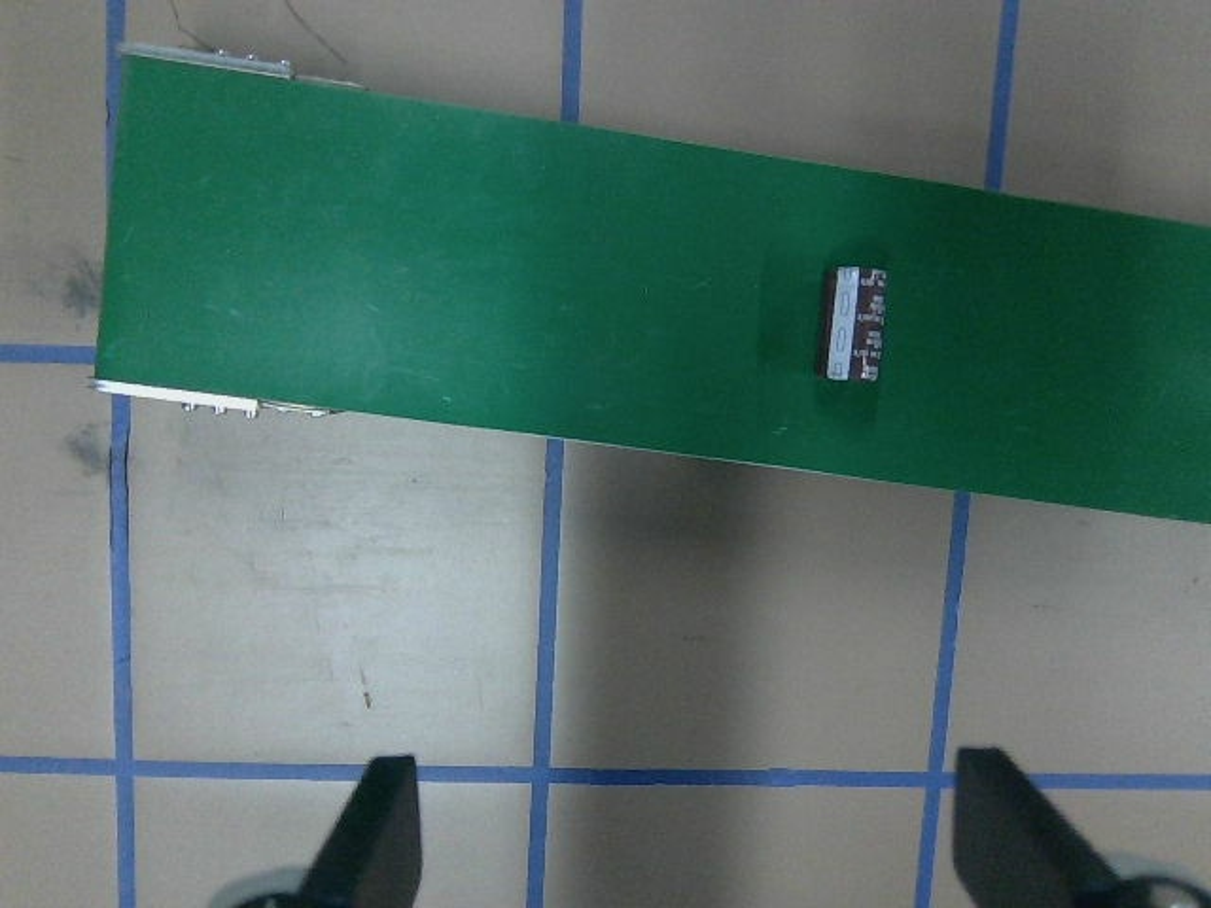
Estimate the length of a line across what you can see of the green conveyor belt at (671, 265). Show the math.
Real span ~ 14.9 cm
Opposite edges: (647, 448), (687, 144)
Apparent span = sqrt((687 - 647)**2 + (448 - 144)**2) = 307 px
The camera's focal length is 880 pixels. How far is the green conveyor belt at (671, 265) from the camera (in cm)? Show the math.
Depth = focal length * real span / apparent span = 880 * 14.9 / 307 = 42.7 cm
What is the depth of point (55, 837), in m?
0.51
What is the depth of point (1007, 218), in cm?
43.7
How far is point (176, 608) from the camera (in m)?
0.50
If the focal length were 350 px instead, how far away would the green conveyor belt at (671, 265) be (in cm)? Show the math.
Depth = focal length * real span / apparent span = 350 * 14.9 / 307 = 17.0 cm
